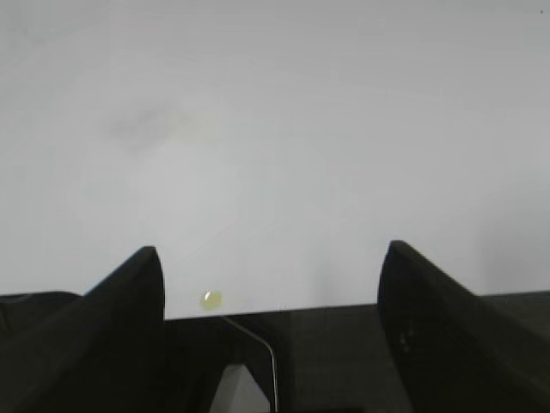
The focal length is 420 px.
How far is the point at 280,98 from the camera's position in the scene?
0.300m

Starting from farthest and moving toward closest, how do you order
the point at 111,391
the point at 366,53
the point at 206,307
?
the point at 366,53 > the point at 206,307 > the point at 111,391

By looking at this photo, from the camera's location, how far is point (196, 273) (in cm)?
28.5

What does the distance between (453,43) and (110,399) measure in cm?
30.6

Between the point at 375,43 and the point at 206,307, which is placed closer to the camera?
the point at 206,307

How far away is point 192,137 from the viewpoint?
29.8 cm

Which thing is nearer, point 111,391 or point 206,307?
point 111,391

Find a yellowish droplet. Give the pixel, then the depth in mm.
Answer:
(210, 298), 281 mm

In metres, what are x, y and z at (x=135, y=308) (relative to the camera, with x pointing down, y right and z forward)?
(0.027, -0.032, 0.097)

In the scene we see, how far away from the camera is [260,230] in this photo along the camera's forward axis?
287 millimetres

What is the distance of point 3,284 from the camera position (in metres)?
0.287

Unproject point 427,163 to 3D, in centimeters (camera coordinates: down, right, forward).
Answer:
(-1.8, 10.3, 28.9)

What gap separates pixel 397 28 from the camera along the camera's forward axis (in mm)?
304

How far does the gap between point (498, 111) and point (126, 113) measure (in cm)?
26.0

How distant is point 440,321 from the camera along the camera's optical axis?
0.087 meters

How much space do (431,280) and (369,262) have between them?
0.619 feet

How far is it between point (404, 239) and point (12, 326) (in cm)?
26.4

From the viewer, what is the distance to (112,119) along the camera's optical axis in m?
0.302
